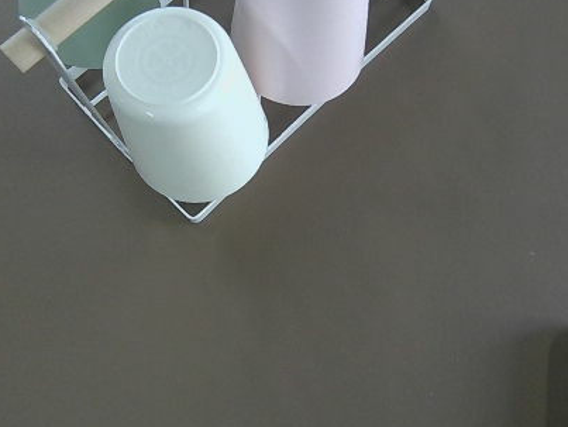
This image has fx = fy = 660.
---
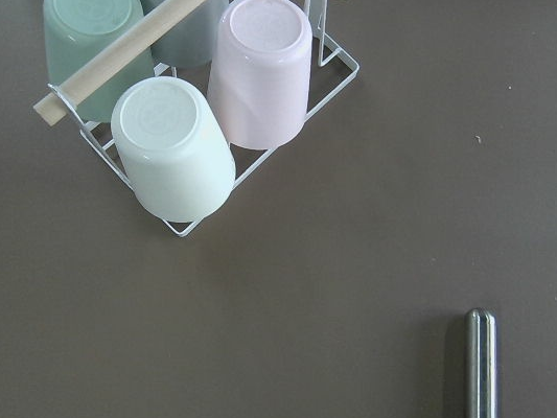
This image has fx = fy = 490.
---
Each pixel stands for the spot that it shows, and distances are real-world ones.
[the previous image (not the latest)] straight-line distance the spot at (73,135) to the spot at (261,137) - 6.4 inches
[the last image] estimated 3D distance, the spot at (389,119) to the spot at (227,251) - 7.7 inches
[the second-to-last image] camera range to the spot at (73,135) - 17.3 inches
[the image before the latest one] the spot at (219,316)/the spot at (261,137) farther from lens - The spot at (219,316)
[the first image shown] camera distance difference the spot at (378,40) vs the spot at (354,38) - 5.1 inches
